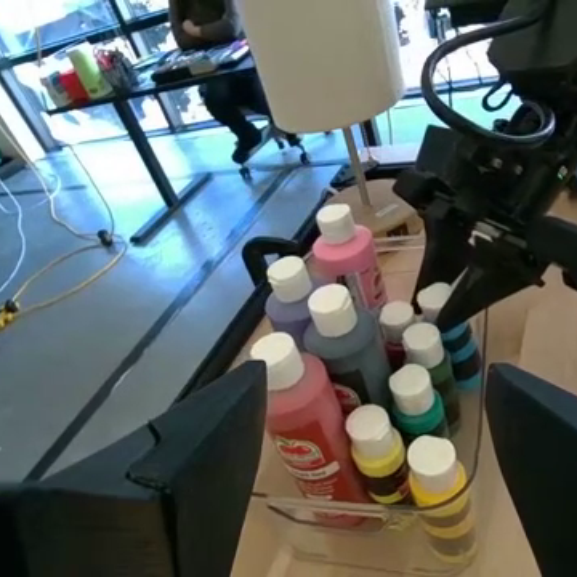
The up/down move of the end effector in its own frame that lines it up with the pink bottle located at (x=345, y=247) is 5 centimetres down.
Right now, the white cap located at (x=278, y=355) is 19 centimetres from the gripper tips.
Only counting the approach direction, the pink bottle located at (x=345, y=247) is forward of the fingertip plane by 31 centimetres.
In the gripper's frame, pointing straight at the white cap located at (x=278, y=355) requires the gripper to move down.
